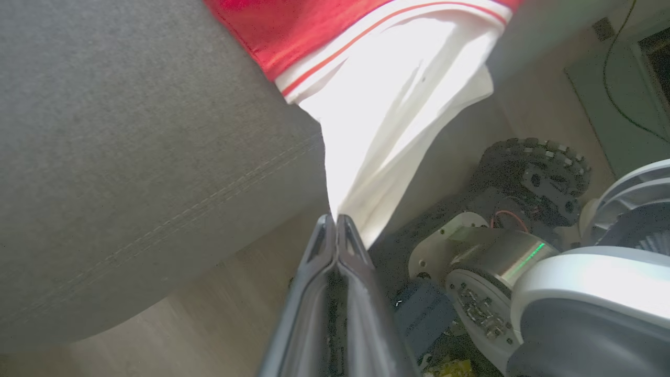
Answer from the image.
How far is point (337, 95) from where the picture was taken? [millimeters] Format: JSON
Answer:
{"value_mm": 135}
Can you tell how far point (614, 83) is from the camera? [millimeters] Format: JSON
Answer:
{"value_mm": 654}
Less than 300 mm from the camera: is that where point (141, 192) is? Format: JSON
Answer:
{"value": true}
in the picture how much farther away point (218, 165) is than point (346, 225)
[millimeters] Format: JSON
Answer:
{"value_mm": 66}
Say which is nearer to the lens: point (391, 257) or point (609, 164). Format: JSON
Answer:
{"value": "point (391, 257)"}
